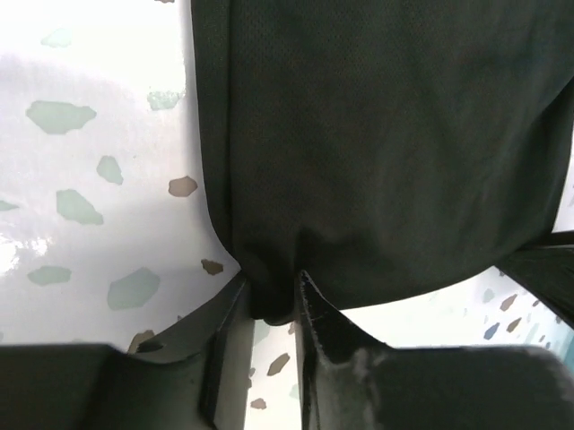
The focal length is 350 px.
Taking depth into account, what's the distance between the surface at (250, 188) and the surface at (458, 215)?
12.3 cm
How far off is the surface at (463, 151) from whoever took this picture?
17.9 cm
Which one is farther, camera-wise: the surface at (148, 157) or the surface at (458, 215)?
the surface at (458, 215)
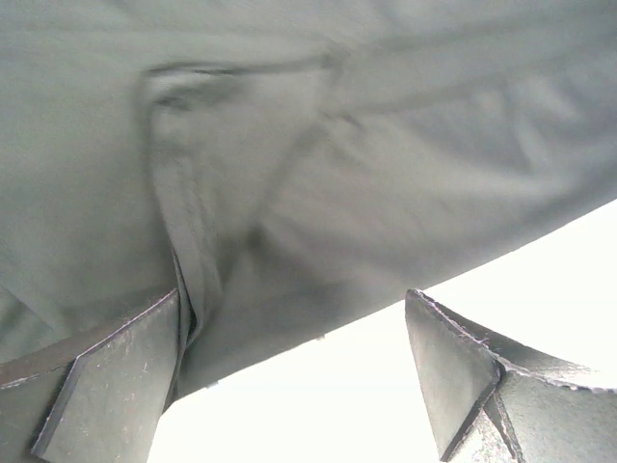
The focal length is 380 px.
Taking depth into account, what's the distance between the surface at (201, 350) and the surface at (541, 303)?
22.1 cm
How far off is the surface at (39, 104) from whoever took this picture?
13.4 cm
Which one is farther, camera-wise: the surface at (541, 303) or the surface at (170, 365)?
the surface at (541, 303)
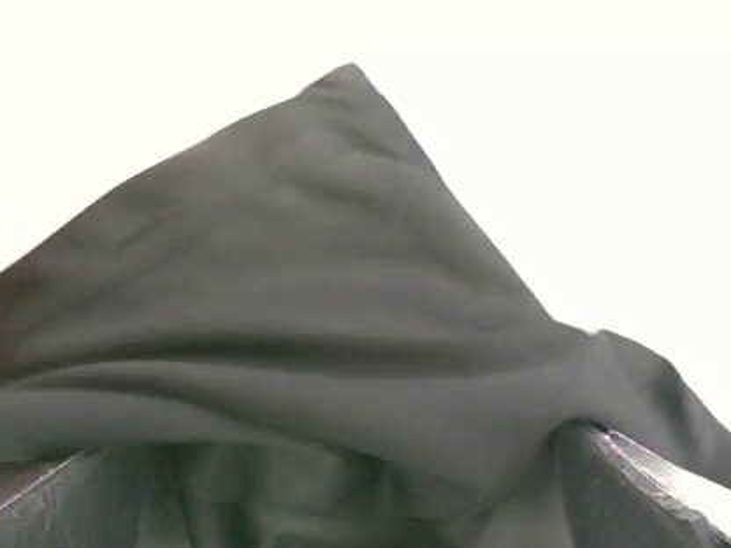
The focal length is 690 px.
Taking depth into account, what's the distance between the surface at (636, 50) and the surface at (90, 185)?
11.5 cm
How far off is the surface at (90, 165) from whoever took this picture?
14.2 cm
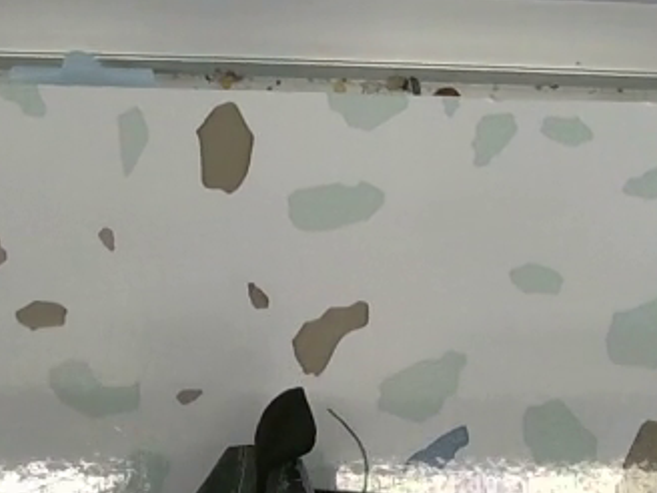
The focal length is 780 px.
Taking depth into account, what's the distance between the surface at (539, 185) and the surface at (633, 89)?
3.6 cm
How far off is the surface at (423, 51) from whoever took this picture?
18.9 cm
